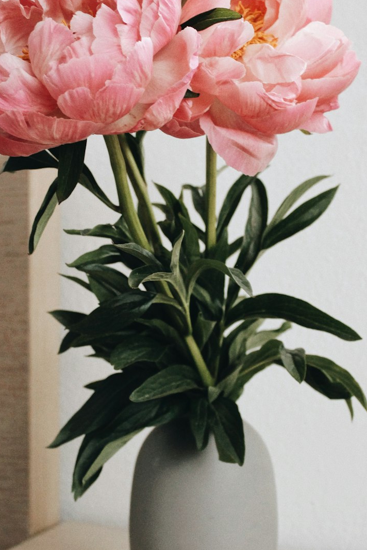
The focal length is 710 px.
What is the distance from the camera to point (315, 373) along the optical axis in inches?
22.7

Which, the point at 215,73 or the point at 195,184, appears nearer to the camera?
the point at 215,73

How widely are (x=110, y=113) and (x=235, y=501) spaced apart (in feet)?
1.01

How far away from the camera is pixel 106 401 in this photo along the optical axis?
55cm

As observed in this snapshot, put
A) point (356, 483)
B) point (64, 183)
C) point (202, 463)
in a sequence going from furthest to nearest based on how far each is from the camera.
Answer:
point (356, 483)
point (202, 463)
point (64, 183)

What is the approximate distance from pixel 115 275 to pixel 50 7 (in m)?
0.22

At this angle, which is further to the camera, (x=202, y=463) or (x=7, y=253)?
(x=7, y=253)

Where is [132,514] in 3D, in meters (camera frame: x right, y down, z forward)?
(-0.04, 0.19, 0.56)

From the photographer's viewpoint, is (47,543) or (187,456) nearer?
(187,456)

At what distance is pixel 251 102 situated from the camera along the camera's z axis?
425 mm

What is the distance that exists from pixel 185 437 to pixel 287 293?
269 millimetres

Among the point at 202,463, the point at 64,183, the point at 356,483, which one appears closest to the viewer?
the point at 64,183

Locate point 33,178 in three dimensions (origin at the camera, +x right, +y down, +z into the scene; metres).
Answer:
(-0.17, -0.11, 0.81)

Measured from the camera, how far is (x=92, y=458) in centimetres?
54

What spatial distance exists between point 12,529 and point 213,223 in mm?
479

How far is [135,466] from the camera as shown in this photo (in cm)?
57

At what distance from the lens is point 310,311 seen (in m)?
0.52

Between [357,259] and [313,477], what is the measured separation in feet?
0.78

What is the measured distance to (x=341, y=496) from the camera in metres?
0.75

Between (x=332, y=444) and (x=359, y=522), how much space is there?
86 mm

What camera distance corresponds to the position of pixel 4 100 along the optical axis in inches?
15.1

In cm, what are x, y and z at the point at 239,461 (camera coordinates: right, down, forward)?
(4, 13, 51)

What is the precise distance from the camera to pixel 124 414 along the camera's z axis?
538mm
